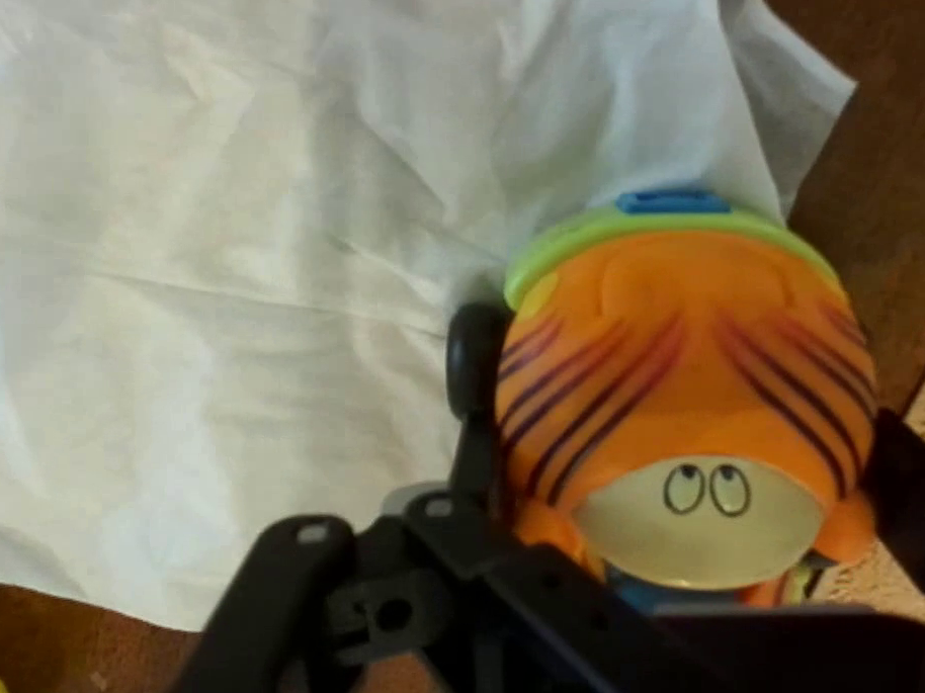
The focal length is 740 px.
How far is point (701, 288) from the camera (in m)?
0.134
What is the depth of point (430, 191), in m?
0.159
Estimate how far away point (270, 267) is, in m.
0.162
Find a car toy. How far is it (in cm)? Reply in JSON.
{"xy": [686, 372], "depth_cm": 12.7}
